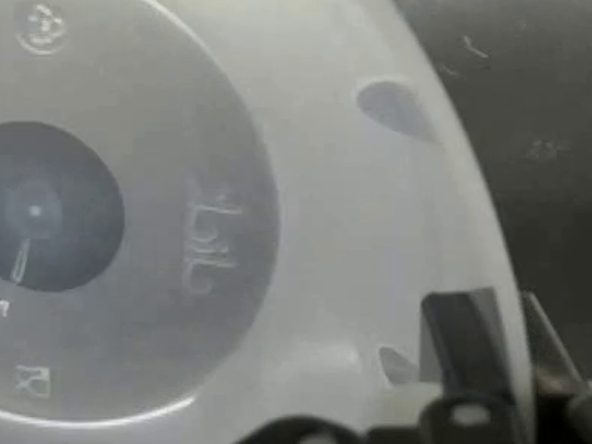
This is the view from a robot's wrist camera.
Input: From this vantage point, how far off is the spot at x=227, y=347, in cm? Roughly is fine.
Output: About 24 cm.
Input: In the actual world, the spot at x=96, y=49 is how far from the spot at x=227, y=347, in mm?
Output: About 71 mm.
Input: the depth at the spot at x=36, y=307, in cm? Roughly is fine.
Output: About 24 cm.
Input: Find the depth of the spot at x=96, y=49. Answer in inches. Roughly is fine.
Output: About 9 in.
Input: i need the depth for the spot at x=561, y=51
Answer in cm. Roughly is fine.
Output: About 34 cm.
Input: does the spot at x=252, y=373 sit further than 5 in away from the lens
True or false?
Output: True.
